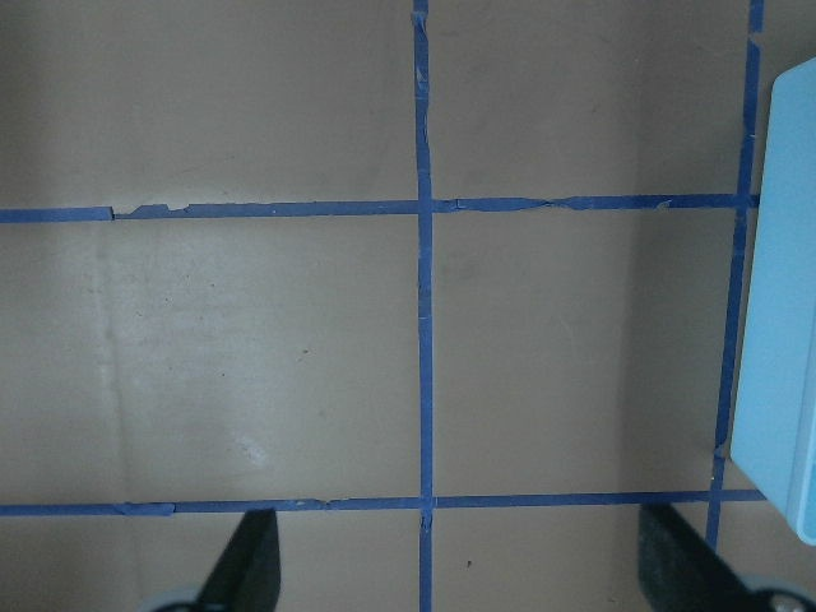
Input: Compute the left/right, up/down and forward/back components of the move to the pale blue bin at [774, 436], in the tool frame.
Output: right by 244mm; down by 63mm; forward by 252mm
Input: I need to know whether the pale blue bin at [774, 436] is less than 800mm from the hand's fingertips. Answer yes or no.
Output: yes
